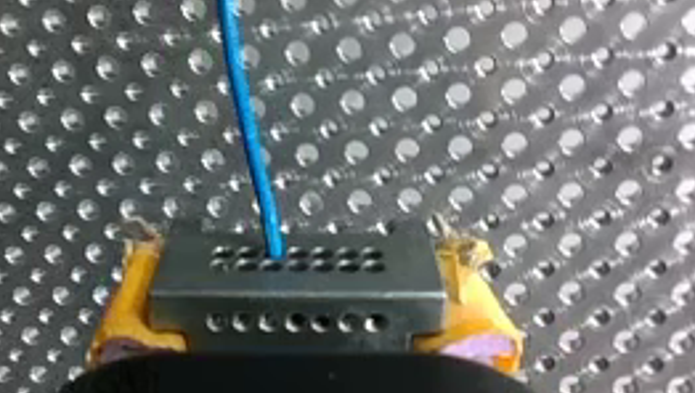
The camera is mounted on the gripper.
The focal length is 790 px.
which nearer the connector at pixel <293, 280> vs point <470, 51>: The connector at pixel <293, 280>
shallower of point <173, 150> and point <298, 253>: Point <298, 253>
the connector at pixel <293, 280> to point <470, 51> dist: 8 inches
